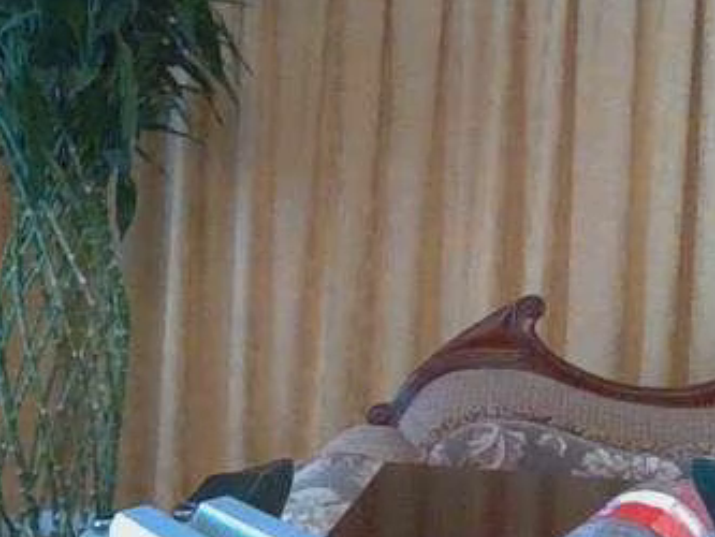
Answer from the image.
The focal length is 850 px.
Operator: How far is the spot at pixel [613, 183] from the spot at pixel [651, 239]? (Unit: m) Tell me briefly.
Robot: I get 0.19 metres.
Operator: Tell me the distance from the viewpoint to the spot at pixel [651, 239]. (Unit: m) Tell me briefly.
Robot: Estimated at 2.26 metres.
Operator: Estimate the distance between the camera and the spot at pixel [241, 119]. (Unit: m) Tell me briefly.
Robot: It's 2.51 metres away.
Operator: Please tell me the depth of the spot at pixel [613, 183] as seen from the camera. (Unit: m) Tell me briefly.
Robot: About 2.28 metres.
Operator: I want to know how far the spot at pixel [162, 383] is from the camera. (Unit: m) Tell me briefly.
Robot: Maybe 2.52 metres.
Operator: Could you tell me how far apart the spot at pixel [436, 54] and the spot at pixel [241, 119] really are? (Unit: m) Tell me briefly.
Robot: Straight line: 0.59 metres.
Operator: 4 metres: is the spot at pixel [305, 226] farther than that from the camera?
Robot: no
